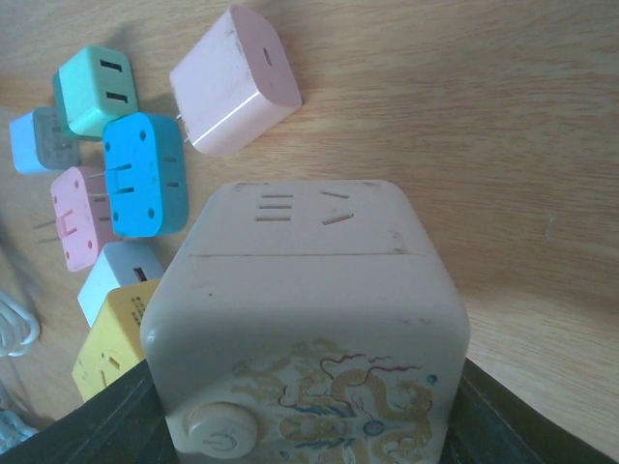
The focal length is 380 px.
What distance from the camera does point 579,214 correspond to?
10.4 cm

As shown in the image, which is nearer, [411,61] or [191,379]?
[191,379]

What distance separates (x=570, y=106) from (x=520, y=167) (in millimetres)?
20

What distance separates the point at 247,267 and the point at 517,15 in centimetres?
10.6

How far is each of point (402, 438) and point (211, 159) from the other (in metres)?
0.152

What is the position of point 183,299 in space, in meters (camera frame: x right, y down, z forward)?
(-0.021, 0.012, 0.065)

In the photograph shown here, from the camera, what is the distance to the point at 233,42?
0.135 metres

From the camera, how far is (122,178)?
0.684 feet

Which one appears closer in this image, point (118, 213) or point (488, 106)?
point (488, 106)

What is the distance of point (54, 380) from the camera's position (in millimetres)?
340

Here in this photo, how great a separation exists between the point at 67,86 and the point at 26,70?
0.140 m

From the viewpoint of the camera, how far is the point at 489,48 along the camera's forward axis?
0.113 metres

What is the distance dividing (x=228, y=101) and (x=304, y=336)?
105 millimetres

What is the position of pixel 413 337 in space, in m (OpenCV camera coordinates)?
(0.018, 0.018, 0.063)

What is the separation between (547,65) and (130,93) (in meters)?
0.203

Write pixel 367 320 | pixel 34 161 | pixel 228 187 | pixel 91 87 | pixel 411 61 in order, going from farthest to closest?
pixel 34 161 > pixel 91 87 > pixel 411 61 > pixel 228 187 > pixel 367 320

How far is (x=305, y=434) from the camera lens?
7.3 centimetres

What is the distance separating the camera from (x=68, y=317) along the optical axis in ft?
1.010

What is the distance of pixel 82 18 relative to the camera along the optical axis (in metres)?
0.247

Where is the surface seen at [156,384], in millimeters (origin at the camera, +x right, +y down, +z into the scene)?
(-27, 28, 69)

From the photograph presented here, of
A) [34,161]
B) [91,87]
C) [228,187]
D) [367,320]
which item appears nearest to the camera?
[367,320]

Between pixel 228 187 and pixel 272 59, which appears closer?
pixel 228 187

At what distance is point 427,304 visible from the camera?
63 millimetres
